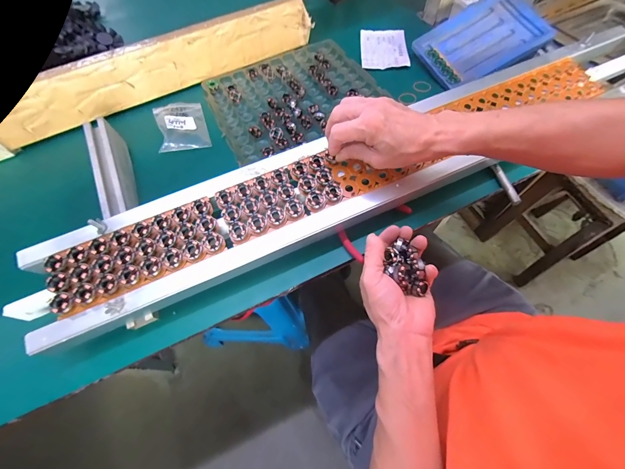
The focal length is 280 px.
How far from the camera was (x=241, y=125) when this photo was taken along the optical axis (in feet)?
1.734

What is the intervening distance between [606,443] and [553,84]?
0.500 m

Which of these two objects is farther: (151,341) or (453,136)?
(151,341)

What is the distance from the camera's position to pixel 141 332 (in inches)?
14.44

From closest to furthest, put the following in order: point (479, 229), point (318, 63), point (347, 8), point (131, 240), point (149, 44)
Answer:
1. point (131, 240)
2. point (149, 44)
3. point (318, 63)
4. point (347, 8)
5. point (479, 229)

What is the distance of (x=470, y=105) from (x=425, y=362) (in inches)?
15.17

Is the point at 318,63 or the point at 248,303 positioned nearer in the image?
the point at 248,303

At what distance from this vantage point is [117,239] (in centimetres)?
34.3

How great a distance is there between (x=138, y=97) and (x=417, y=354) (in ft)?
2.147

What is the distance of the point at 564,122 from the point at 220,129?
1.622 ft

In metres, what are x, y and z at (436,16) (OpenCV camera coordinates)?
(0.284, -0.498, 0.638)

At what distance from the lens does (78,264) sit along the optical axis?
33.2 cm

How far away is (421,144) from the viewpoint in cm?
31.9

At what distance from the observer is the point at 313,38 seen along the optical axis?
0.675m

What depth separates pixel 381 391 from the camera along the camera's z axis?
0.948 feet

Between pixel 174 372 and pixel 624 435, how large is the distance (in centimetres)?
110.1

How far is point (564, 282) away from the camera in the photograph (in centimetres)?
106.7

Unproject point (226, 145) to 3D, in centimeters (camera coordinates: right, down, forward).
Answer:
(-15.9, -16.4, 51.8)

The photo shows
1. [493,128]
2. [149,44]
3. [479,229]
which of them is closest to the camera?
[493,128]

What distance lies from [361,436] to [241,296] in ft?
0.973

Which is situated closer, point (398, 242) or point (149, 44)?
point (398, 242)

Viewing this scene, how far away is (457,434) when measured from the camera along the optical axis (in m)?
0.278

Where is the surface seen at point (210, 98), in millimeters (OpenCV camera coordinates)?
(-202, -268, 553)
